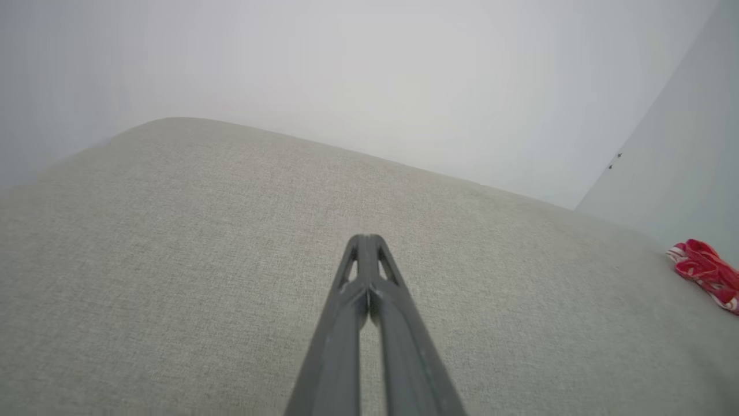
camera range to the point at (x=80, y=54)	0.583 metres
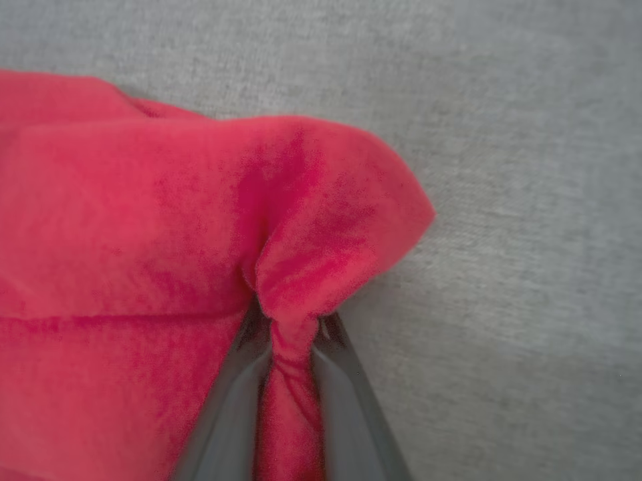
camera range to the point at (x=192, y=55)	0.097 metres
